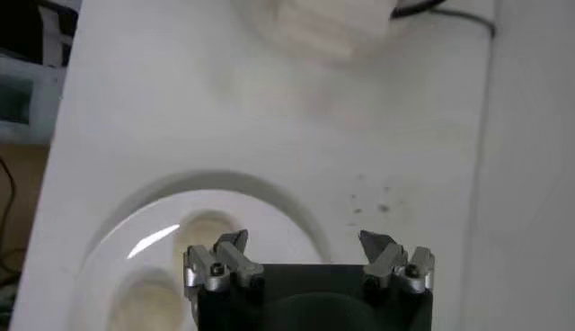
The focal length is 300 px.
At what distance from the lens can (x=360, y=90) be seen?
16.92 inches

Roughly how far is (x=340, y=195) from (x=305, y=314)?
0.978ft

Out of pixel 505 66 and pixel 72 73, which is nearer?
pixel 72 73

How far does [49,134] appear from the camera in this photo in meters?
0.82

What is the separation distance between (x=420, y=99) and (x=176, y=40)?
36.0cm

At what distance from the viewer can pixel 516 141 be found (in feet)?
1.36

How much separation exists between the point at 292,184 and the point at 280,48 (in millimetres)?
191

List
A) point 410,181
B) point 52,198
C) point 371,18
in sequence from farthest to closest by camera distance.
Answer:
point 410,181 → point 52,198 → point 371,18

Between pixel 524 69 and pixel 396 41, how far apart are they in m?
0.18

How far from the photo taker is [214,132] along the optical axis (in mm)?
391

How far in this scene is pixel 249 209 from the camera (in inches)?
14.76

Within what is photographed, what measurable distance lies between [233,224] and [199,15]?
0.922ft

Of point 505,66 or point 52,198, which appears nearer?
point 52,198

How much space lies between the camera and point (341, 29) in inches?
10.93

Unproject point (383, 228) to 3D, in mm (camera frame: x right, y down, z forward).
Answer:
(135, 91, 429)

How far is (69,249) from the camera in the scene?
1.165 ft

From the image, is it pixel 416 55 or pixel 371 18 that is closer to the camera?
pixel 371 18

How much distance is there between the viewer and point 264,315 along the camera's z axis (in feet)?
0.42

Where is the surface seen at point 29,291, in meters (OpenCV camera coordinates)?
(-0.309, 0.148, 0.346)

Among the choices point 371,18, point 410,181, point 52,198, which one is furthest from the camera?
point 410,181

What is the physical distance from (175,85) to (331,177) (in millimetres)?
243

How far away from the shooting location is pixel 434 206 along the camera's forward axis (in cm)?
44.5

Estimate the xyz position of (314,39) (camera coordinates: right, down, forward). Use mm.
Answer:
(22, -121, 280)
